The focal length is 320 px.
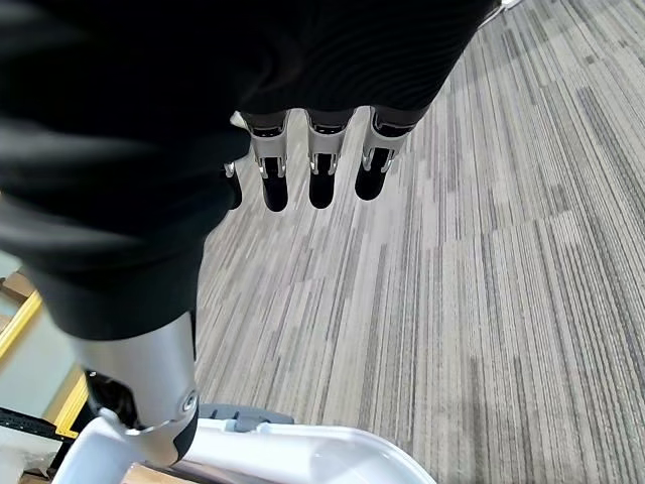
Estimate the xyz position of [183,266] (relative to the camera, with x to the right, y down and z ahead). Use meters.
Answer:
(-0.024, 0.002, 0.061)

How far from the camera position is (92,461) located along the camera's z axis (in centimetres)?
29.4

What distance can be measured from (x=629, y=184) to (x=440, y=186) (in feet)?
1.12

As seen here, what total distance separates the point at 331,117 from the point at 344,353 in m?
0.64

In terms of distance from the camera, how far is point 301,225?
3.721 ft

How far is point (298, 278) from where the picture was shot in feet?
3.20

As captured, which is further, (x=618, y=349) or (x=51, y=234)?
(x=618, y=349)

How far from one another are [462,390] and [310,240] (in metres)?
0.65

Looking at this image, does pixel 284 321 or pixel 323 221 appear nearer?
pixel 284 321

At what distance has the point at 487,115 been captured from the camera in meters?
0.80

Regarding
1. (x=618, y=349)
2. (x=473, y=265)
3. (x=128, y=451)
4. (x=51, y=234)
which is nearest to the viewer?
(x=51, y=234)

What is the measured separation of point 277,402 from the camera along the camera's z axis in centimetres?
76.2

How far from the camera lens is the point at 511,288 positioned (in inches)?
21.18

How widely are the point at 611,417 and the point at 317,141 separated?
0.50m

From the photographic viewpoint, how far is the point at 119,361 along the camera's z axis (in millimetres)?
62

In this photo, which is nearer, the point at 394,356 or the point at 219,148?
the point at 219,148

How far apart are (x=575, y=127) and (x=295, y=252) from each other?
75.9 cm

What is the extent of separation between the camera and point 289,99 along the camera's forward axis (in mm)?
81

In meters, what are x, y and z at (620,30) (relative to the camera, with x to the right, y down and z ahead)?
(0.670, -0.487, 0.654)

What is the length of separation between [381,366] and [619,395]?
33.8 cm

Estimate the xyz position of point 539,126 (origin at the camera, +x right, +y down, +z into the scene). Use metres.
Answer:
(0.495, -0.280, 0.676)

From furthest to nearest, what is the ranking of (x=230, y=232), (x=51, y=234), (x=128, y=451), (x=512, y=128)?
(x=230, y=232), (x=512, y=128), (x=128, y=451), (x=51, y=234)

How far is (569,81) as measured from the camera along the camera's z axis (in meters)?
0.68
